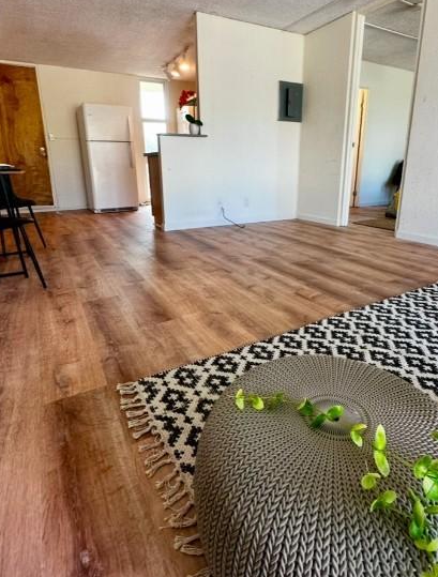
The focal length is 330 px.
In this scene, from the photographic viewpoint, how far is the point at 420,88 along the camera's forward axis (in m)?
0.71

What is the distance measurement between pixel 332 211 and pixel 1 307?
10.9 ft

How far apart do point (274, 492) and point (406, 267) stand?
5.89 ft

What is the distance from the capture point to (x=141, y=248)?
296cm

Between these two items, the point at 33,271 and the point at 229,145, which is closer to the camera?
the point at 33,271

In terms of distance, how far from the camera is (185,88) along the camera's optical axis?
555cm

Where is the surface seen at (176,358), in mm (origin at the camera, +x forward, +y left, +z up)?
(1310, 159, -257)

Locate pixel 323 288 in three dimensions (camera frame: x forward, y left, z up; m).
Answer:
(1.93, -0.62, 0.01)

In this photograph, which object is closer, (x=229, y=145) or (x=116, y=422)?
(x=116, y=422)

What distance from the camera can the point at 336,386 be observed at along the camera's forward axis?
0.66 metres

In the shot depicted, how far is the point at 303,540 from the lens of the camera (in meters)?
0.45

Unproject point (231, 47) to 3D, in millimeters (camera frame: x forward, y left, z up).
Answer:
(3316, -142, 2564)

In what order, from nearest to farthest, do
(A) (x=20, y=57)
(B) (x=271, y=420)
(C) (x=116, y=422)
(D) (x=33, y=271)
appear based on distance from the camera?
(B) (x=271, y=420) → (C) (x=116, y=422) → (D) (x=33, y=271) → (A) (x=20, y=57)

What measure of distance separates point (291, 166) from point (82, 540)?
4.13 m

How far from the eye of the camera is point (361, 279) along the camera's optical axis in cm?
203

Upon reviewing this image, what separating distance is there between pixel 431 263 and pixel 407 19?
25.7 inches

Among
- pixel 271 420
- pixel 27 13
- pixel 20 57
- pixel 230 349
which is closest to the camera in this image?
pixel 271 420

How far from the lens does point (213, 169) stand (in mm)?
3679

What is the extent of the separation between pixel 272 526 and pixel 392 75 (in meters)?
1.90

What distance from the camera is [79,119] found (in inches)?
198

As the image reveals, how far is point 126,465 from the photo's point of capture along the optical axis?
2.90 ft

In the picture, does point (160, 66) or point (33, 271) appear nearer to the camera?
point (33, 271)

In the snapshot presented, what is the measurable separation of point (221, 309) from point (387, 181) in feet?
14.7
